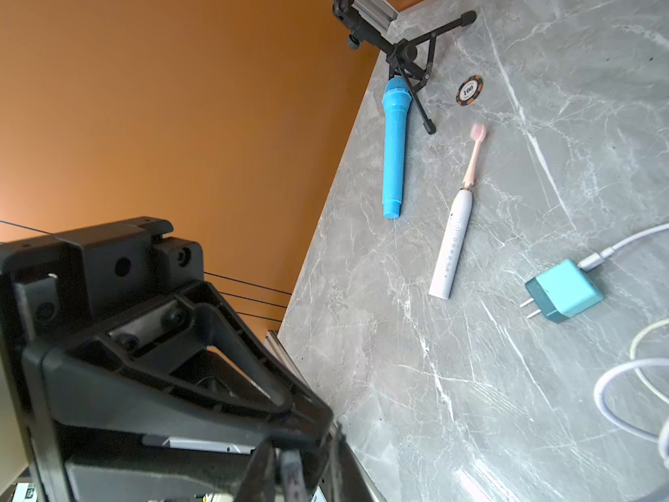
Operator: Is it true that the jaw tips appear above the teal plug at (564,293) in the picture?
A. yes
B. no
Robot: B
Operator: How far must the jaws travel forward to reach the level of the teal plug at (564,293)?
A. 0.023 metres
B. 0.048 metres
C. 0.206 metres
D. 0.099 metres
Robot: C
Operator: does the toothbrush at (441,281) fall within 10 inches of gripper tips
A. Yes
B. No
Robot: B
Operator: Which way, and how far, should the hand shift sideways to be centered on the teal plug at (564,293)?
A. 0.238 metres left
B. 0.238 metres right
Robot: B
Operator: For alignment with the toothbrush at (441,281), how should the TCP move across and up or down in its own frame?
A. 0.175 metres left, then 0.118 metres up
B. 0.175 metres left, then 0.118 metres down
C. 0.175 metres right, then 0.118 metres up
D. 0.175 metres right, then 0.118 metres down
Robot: D
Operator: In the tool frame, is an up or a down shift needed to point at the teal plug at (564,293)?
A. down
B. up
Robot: A
